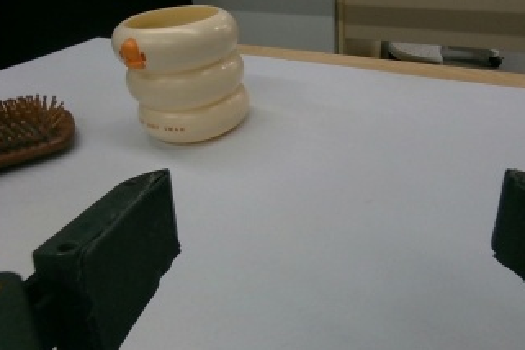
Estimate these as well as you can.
**Question:** Exceeds 40 millimeters in width: the cup?
[A] No
[B] Yes
**Answer:** [B]

**Question:** how far is the cup at (x=183, y=71) from the brush at (x=8, y=133) in real life
[A] 166 millimeters
[B] 78 millimeters
**Answer:** [A]

